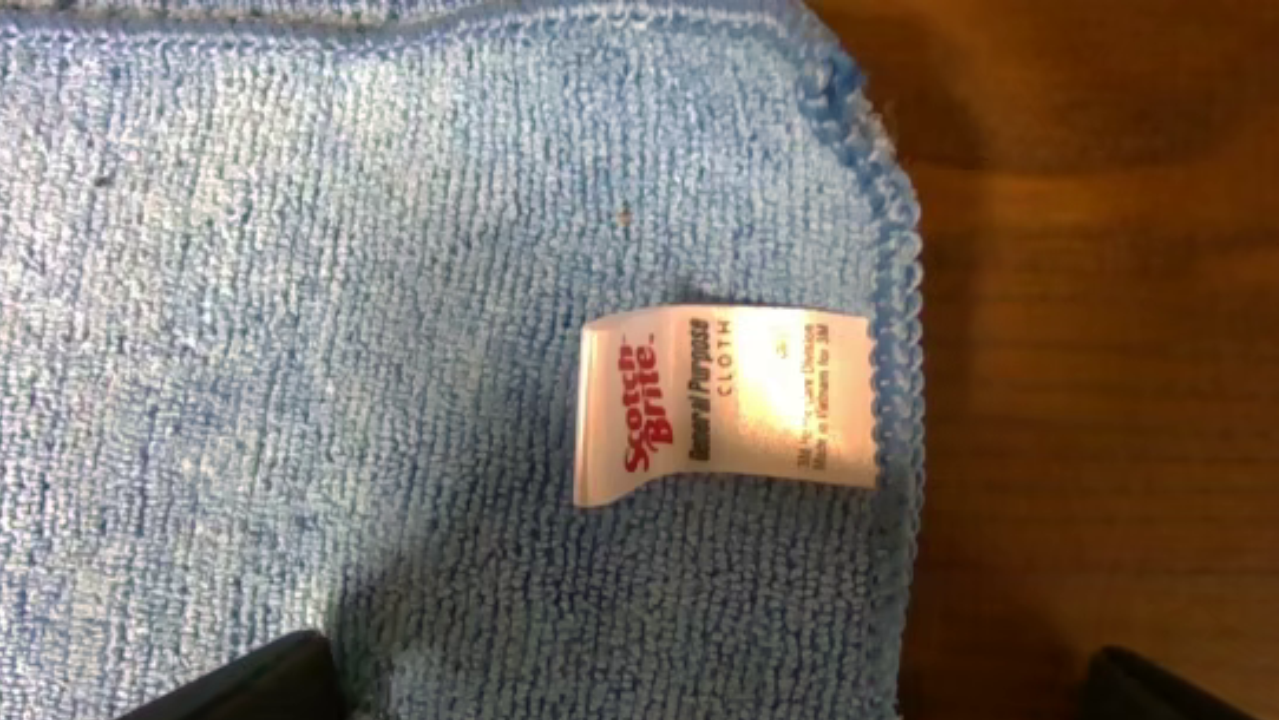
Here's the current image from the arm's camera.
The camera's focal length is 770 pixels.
width across the white tag: 1.9 cm
the white tag overall length: 3.3 cm
